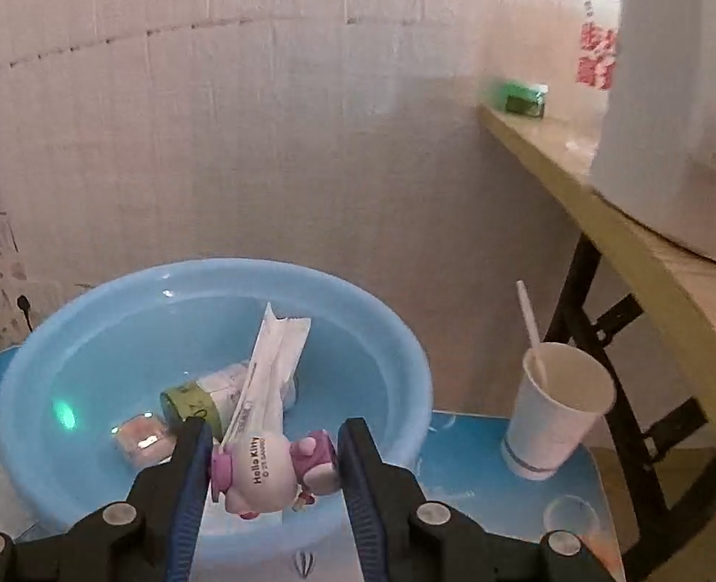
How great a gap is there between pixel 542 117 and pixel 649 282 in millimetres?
422

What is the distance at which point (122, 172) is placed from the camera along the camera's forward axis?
65.5 cm

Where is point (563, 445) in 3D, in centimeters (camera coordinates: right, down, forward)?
(14.8, 10.3, 27.5)

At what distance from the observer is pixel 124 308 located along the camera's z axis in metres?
0.303

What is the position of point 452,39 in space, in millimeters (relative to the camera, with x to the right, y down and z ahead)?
(143, -339, 533)

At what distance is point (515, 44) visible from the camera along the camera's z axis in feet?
1.725

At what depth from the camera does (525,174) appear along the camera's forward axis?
24.45 inches

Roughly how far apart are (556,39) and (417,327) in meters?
0.522

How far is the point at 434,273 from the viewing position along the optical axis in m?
0.719

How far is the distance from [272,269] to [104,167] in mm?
513

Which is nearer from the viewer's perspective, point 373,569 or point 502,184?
point 373,569

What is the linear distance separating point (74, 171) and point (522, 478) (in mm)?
797

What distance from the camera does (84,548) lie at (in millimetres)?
52

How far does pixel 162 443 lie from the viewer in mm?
257

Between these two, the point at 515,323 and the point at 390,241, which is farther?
the point at 515,323

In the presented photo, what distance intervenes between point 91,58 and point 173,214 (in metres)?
0.308

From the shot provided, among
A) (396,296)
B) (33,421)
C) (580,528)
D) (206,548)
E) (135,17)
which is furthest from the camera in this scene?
(396,296)

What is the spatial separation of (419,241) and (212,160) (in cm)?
34.4

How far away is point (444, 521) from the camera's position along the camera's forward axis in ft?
0.233

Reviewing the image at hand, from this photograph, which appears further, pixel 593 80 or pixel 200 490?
pixel 593 80

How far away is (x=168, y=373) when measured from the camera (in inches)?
12.69

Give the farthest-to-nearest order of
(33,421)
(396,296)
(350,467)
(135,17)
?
1. (396,296)
2. (135,17)
3. (33,421)
4. (350,467)

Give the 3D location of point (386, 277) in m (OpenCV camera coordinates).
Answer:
(0.046, -0.022, 0.730)
